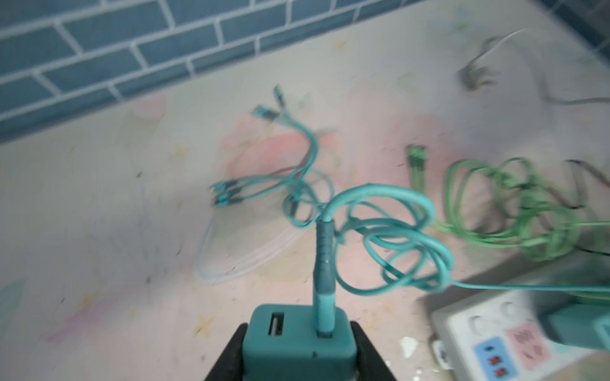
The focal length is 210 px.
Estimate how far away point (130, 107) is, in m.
0.327
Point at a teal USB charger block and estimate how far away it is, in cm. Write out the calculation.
Location: (284, 351)
Opposite edges: (243, 342), (355, 342)
Span in the image = 355 - 243 = 112 px
True span ≈ 4.0 cm
Distance = focal length * true span / span in the image = 210 * 4.0 / 112 = 7.5 cm
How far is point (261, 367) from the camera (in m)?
0.073
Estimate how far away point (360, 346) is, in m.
0.076
